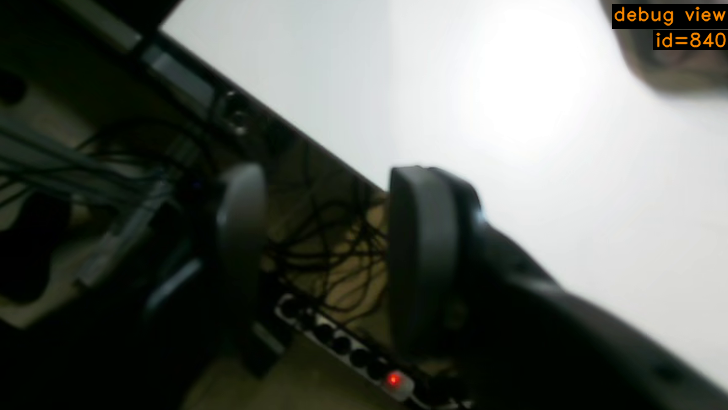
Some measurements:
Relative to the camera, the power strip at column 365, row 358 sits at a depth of 35.0 inches.
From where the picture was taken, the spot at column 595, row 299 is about 10.1 inches away.
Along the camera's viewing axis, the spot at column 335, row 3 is 11.1 inches out.
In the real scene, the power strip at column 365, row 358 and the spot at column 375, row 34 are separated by 28.8 inches, point to point.
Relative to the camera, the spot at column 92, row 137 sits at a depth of 39.7 inches.
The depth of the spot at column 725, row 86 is 11.2 inches.
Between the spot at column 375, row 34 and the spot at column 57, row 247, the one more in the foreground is the spot at column 375, row 34.
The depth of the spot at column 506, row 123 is 10.8 inches.
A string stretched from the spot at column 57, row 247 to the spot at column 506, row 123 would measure 40.4 inches.
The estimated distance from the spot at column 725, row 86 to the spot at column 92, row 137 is 43.5 inches.
